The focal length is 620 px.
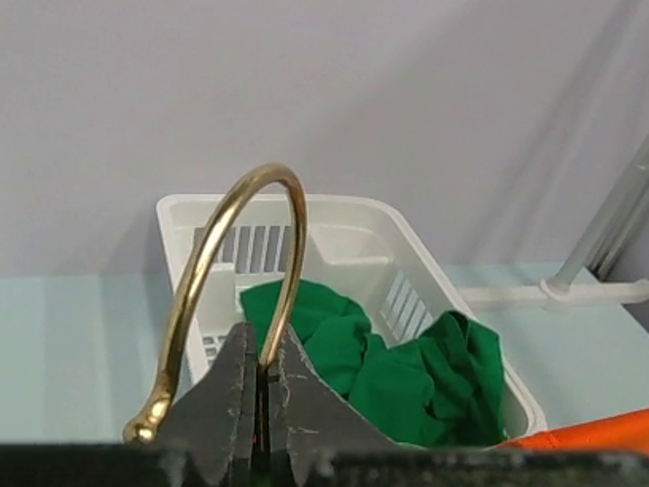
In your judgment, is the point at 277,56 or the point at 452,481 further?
the point at 277,56

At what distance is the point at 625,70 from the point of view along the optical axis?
88.7 cm

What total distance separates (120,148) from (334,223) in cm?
29.3

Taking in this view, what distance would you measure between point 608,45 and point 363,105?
0.34m

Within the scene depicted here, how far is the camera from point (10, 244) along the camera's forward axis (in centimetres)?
74.8

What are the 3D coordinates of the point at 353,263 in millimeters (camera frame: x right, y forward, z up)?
(36, 791, -25)

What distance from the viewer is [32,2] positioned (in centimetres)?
59.6

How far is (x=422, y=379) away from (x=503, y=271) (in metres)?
0.49

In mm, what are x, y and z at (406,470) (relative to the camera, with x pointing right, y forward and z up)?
(4, 34, -12)

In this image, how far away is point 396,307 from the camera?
2.636 feet

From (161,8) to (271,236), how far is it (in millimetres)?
313

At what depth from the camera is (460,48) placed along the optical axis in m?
0.78

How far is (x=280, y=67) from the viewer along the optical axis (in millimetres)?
722

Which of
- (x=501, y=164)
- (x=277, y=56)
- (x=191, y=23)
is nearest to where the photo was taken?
(x=191, y=23)

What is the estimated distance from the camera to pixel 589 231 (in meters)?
0.92

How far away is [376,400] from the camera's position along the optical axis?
58.0cm

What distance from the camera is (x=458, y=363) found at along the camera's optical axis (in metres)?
0.63

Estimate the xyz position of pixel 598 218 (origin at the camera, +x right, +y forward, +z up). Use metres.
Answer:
(0.381, 0.902, 0.034)

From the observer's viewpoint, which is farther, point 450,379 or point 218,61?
point 218,61

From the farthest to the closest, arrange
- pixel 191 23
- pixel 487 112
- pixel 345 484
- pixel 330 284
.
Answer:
pixel 487 112, pixel 330 284, pixel 191 23, pixel 345 484

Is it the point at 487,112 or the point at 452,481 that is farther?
the point at 487,112

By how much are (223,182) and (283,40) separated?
19.3 centimetres

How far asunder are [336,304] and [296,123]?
0.23 meters
